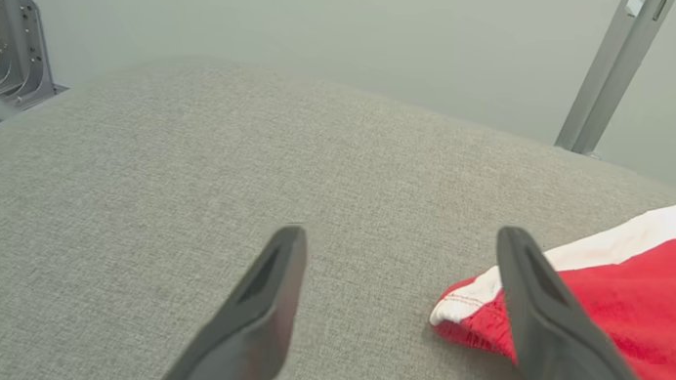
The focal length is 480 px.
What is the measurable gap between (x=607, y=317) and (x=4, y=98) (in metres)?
1.10

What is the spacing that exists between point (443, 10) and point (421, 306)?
0.59m

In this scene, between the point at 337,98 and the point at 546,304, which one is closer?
the point at 546,304

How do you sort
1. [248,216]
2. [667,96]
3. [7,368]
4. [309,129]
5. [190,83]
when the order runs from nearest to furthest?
[7,368] < [248,216] < [309,129] < [190,83] < [667,96]

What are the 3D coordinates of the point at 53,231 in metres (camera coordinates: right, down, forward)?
(-0.160, 0.023, 0.280)

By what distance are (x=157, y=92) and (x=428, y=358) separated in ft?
1.11

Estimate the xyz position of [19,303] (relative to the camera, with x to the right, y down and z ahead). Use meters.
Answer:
(-0.155, 0.055, 0.240)

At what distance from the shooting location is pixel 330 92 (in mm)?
488

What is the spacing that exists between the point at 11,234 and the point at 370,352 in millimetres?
209

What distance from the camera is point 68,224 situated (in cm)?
28.5

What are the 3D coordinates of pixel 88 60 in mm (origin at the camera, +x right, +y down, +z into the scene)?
(-482, -253, 979)

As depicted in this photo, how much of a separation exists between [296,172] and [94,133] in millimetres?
154

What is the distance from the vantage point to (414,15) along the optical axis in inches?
29.34

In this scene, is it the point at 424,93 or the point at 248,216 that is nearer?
the point at 248,216

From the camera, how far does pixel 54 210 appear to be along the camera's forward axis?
0.29 m

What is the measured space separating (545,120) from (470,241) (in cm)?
54.8

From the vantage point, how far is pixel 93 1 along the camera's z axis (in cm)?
91.1

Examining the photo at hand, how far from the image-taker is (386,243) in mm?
297

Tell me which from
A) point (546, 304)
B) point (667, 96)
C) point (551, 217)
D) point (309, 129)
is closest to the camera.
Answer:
point (546, 304)

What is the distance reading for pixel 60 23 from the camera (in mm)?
954

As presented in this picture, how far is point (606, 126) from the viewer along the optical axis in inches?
29.60

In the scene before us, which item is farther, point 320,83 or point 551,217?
point 320,83

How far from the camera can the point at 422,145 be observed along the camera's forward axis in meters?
0.41
